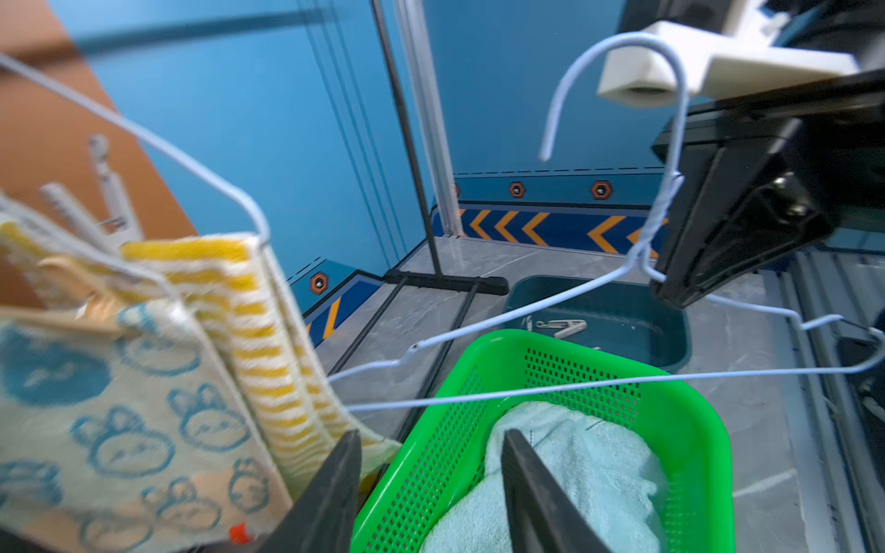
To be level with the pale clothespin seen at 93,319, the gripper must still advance 0.06 m.
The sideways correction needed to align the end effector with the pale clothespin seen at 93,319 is 0.16 m to the left.
